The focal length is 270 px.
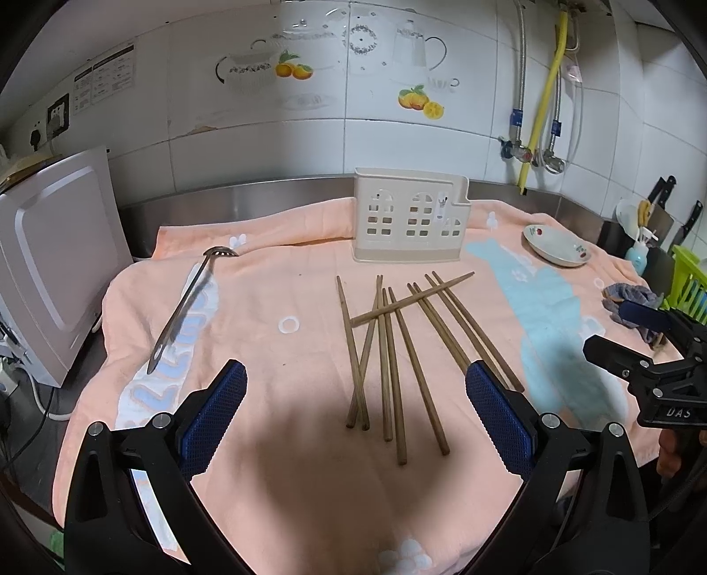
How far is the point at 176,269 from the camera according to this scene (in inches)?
13.35

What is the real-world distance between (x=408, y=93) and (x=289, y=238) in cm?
35.4

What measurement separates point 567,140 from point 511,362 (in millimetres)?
702

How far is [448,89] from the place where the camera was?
1.366 feet

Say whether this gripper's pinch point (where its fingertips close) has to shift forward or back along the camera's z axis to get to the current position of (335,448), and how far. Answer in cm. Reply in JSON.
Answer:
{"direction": "forward", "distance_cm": 6.3}

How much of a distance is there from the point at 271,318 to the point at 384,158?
0.365m

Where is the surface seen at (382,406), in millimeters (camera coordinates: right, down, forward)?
(24, 109, 229)

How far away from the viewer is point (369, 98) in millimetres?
408

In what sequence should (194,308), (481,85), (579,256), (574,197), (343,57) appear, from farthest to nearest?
(574,197) → (579,256) → (481,85) → (343,57) → (194,308)

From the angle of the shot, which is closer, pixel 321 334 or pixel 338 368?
pixel 338 368

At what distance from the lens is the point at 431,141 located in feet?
1.572

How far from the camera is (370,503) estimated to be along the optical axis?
154 millimetres

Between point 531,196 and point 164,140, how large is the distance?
83.6cm

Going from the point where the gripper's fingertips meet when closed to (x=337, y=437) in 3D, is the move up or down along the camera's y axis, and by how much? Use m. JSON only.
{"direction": "down", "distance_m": 0.091}

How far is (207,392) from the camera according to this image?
0.079m

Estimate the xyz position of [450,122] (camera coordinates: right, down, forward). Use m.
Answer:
(0.194, -0.334, 0.461)

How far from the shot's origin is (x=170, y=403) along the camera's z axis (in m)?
0.207

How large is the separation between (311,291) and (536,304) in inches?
13.63

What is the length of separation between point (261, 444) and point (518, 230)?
665 millimetres

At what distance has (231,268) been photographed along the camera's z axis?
39.1 centimetres

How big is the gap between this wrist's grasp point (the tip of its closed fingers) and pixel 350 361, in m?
0.148

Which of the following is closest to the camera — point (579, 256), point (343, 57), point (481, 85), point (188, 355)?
point (188, 355)

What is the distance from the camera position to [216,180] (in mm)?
429

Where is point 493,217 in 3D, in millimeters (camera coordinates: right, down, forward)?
(325, -162, 572)

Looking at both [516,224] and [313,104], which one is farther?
[516,224]

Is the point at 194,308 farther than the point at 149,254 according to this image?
No

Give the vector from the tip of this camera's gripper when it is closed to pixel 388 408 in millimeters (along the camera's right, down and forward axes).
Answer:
(29, 76, 96)
